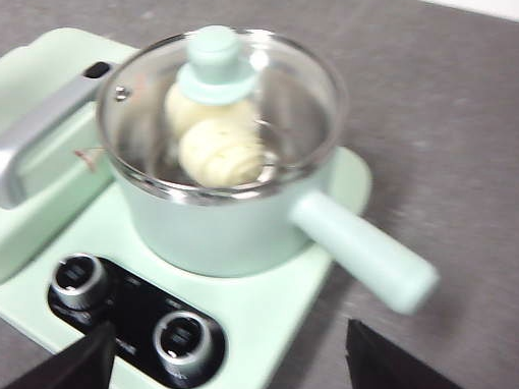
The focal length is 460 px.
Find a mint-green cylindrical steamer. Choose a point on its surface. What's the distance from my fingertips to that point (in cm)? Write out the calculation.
Where the fingertips would meet: pixel (233, 336), depth ~ 12.3 cm
Mint-green cylindrical steamer: pixel (220, 232), depth ~ 27.3 cm
Ahead = object depth - fingertip depth = 27.3 - 12.3 = 15.0 cm
Right of the fingertips ~ -0.7 cm
Down from the fingertips ~ -2.6 cm
Straight-line distance = sqrt(ahead**2 + right**2 + down**2) = sqrt(15.0**2 + (-0.7)**2 + (-2.6)**2) = 15.2 cm
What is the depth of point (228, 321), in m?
0.295
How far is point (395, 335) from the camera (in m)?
0.342
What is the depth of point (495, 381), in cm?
31.8
